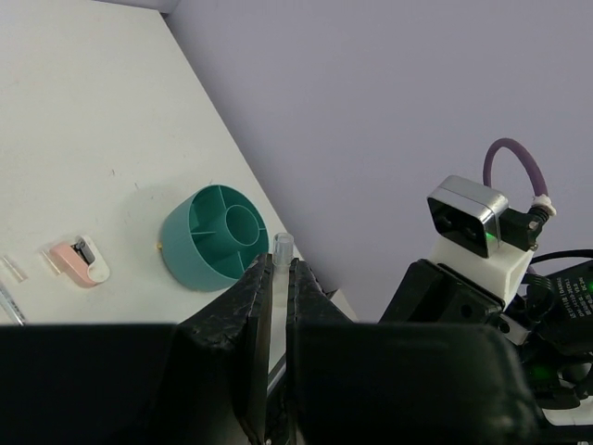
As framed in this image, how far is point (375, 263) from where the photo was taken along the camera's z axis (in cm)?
77.8

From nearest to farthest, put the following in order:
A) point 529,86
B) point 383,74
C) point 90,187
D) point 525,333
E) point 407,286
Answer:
point 525,333
point 407,286
point 90,187
point 529,86
point 383,74

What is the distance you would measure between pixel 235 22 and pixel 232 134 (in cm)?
22.3

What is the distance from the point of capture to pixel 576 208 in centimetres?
57.6

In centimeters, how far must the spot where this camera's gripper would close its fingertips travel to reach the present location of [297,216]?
67.1

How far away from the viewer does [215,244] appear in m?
0.52

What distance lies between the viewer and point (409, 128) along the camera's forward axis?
0.65m

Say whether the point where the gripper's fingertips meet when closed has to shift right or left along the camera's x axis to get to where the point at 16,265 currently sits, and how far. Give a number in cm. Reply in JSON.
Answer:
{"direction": "left", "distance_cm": 30.4}

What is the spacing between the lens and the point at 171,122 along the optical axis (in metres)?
0.65

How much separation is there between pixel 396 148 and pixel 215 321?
64.3cm

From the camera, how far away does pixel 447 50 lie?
57.8 cm

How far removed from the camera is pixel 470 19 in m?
0.55

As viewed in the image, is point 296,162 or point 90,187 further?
point 296,162

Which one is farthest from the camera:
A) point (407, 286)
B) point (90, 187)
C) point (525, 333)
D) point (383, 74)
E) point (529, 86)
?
point (383, 74)

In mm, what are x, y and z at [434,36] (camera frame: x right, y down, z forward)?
(221, -304, 579)

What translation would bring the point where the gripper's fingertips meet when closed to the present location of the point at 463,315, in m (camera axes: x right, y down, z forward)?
(0.106, 0.037, 0.067)

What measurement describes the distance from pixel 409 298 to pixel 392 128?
493 mm

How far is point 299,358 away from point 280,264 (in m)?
0.10

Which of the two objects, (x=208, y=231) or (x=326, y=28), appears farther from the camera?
(x=326, y=28)

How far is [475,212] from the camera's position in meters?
0.20

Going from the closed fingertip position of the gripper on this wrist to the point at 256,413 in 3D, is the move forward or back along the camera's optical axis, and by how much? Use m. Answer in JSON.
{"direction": "back", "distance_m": 0.072}

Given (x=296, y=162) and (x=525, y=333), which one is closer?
(x=525, y=333)

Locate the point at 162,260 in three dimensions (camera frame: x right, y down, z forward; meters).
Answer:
(-0.198, 0.050, 0.536)

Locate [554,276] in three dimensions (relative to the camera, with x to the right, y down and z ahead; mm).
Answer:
(184, 36, 256)

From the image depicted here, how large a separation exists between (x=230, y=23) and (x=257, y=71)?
0.351 feet

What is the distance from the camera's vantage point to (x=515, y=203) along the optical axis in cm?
61.1

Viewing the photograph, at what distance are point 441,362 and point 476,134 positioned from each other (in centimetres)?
66.0
